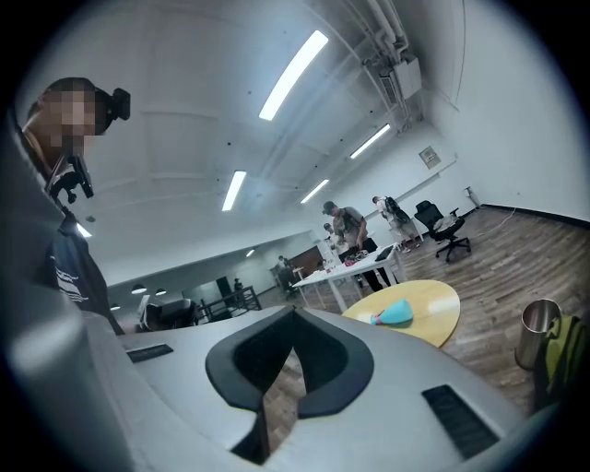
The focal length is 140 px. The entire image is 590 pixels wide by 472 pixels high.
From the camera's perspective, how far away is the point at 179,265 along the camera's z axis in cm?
304.1

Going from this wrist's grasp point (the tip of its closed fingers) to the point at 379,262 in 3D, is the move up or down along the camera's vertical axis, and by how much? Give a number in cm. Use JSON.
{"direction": "down", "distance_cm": 23.3}

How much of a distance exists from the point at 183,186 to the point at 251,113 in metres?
2.405

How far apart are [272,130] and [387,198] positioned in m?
3.530

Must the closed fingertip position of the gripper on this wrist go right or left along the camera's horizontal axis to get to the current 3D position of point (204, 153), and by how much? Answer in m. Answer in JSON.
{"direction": "left", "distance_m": 1.893}

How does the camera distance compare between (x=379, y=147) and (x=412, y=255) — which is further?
(x=379, y=147)

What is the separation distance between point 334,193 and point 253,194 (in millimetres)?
3292

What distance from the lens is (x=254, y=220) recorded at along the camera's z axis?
486.8 centimetres

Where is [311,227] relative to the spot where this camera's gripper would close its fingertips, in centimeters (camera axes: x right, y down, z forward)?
(86.1, -41.4, 654.6)

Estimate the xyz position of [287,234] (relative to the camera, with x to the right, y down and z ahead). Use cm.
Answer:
(-25.3, -0.5, 566.2)

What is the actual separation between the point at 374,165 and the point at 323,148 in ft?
6.794

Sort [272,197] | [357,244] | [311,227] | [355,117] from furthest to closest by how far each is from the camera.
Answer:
[311,227] > [272,197] > [355,117] > [357,244]

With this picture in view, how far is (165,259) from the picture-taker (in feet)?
9.260

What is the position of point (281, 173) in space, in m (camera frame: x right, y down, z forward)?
(-0.353, -1.839, 3.997)

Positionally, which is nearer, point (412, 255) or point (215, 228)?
point (412, 255)

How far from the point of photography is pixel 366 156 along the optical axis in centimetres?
417.1

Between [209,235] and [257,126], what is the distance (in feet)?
10.266

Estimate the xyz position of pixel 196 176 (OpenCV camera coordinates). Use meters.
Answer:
(-2.346, -1.417, 2.853)

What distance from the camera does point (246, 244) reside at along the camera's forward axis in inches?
175.35

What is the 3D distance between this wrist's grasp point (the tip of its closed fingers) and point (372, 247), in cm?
223.6

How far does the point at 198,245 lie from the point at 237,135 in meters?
2.991

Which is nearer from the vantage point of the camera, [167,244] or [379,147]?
[167,244]

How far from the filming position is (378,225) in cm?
453.0

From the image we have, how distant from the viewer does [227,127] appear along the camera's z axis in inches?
83.94

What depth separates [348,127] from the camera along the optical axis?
3.048 meters

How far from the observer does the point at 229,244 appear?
408.0 cm

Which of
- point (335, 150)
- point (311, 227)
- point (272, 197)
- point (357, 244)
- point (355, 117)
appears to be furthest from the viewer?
point (311, 227)
